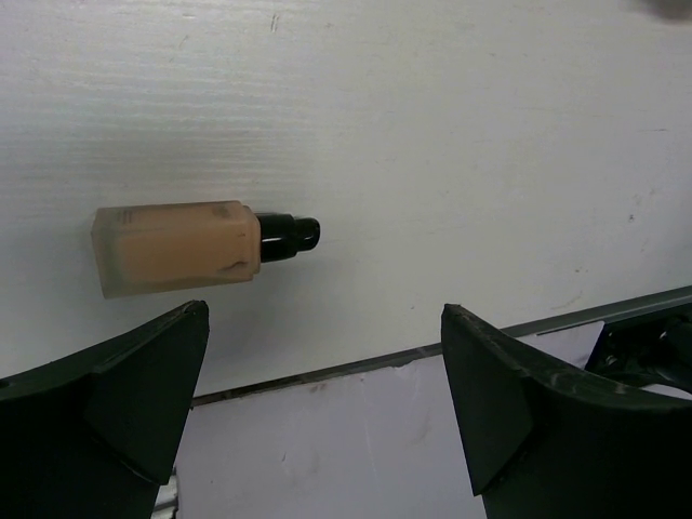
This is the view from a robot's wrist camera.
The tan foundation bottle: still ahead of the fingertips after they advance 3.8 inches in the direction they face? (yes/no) No
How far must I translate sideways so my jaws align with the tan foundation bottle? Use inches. Left by 2.5 inches
